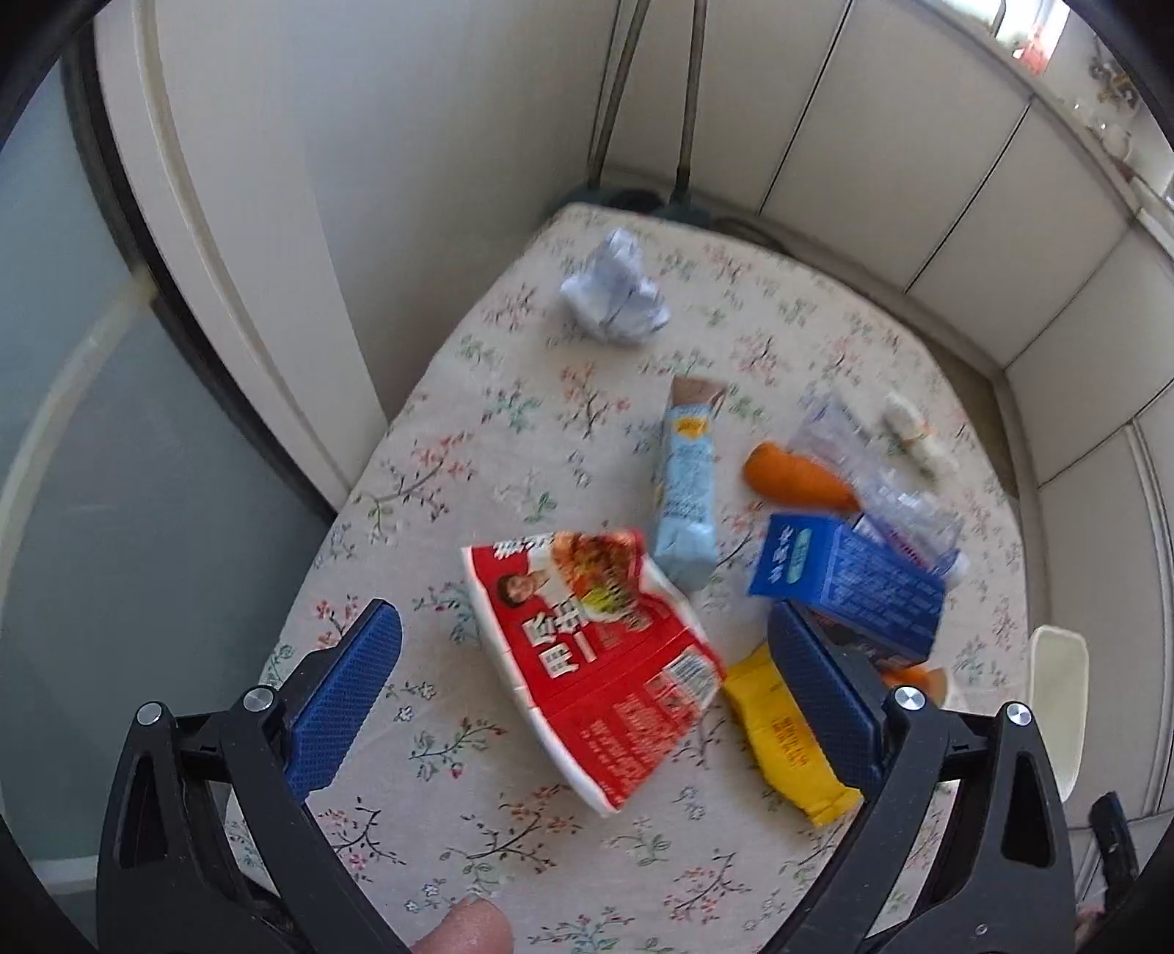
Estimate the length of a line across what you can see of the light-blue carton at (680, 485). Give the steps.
Actual span: about 3.0 cm
Endpoints: (658, 484), (714, 487)
Span in the image = sqrt((714 - 658)^2 + (487 - 484)^2) = 56 px
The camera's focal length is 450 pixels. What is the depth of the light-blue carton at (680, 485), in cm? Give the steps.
Distance from the camera = focal length * actual span / span in the image = 450 * 3.0 / 56 = 24.1 cm
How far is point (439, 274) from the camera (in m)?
0.490
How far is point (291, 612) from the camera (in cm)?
22.0
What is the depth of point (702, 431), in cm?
24.9
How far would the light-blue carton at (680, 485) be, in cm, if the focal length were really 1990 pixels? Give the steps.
Distance from the camera = focal length * actual span / span in the image = 1990 * 3.0 / 56 = 106.6 cm
